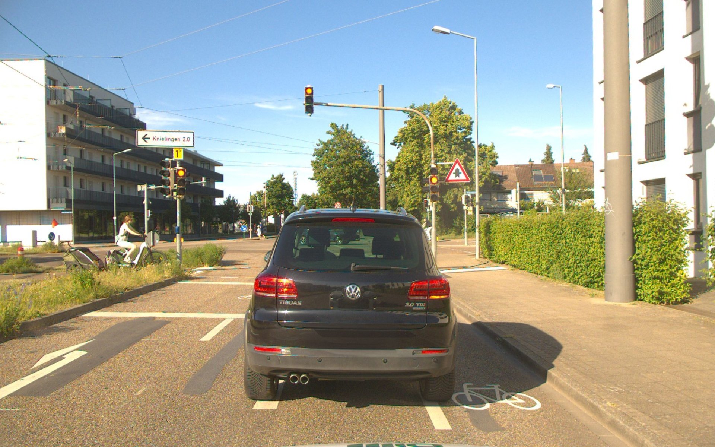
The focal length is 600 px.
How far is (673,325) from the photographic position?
26.9 feet

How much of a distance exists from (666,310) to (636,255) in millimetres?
1326

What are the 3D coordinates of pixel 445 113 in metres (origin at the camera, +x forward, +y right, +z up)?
(50.04, 6.82, 8.44)

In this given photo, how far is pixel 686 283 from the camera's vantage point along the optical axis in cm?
1228

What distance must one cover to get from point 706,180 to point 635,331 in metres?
8.60

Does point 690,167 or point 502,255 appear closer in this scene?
point 690,167

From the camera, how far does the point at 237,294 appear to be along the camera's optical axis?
43.4 ft

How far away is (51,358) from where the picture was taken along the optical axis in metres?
6.73

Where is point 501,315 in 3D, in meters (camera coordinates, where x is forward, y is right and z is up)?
(9.62, 2.21, -1.46)

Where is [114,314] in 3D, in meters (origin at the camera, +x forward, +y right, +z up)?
(10.00, -4.14, -1.51)

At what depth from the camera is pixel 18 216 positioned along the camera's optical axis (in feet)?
188

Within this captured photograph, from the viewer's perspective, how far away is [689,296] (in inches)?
423

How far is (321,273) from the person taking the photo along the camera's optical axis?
4.69 m

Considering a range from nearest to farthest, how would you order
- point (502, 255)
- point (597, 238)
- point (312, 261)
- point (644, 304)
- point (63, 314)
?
point (312, 261), point (63, 314), point (644, 304), point (597, 238), point (502, 255)

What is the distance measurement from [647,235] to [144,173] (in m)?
76.5

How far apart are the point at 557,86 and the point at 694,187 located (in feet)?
58.9

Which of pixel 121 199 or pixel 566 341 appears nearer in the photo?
pixel 566 341

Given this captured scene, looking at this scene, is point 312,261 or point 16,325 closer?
point 312,261

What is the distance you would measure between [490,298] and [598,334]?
4141 millimetres

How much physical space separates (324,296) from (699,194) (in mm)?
13953

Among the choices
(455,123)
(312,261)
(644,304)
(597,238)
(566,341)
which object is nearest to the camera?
(312,261)

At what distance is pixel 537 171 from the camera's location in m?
75.2

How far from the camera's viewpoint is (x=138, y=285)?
13.3 m
